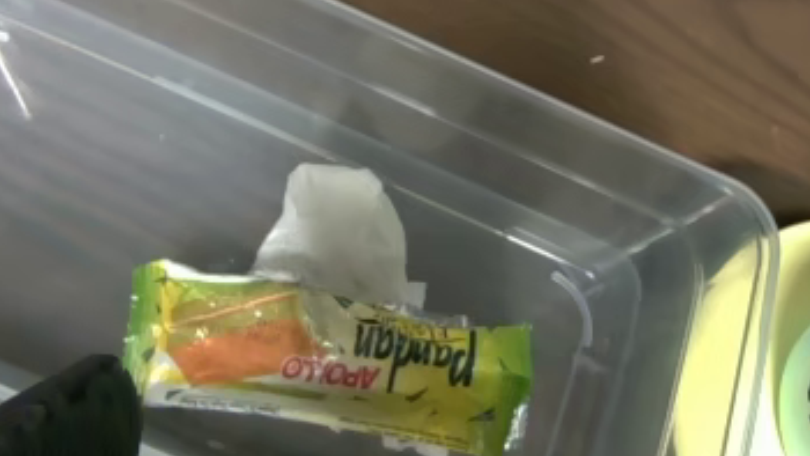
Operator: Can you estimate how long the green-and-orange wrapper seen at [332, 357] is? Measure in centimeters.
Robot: 13.1
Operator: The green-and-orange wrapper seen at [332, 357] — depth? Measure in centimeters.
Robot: 24.2
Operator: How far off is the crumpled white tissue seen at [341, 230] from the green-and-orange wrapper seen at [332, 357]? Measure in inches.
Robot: 1.8
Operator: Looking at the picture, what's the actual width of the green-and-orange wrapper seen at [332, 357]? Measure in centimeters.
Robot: 3.9
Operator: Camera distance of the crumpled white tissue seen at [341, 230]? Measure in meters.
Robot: 0.267
